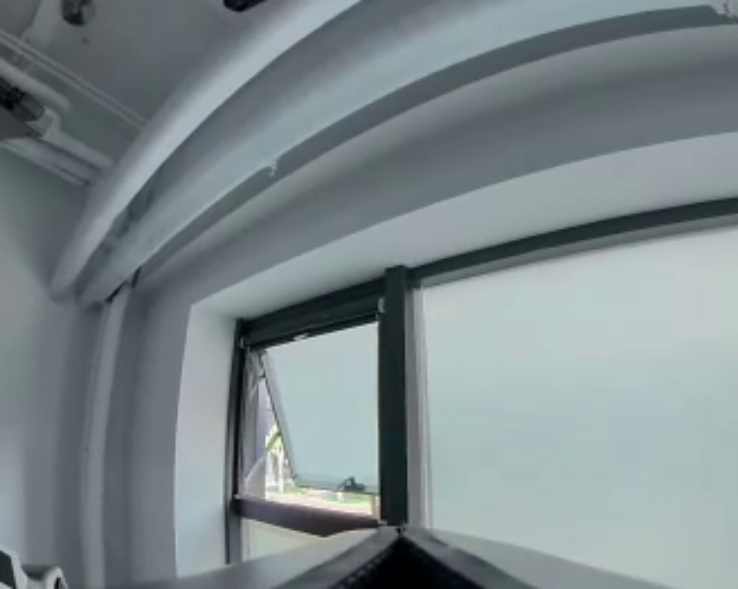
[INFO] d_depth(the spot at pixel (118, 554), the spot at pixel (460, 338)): 11 in
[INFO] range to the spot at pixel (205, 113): 32 in
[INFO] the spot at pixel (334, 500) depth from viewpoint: 53 in
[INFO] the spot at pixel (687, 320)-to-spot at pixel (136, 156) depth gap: 10 in
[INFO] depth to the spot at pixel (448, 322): 43 in
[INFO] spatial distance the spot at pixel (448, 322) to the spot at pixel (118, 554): 84 in
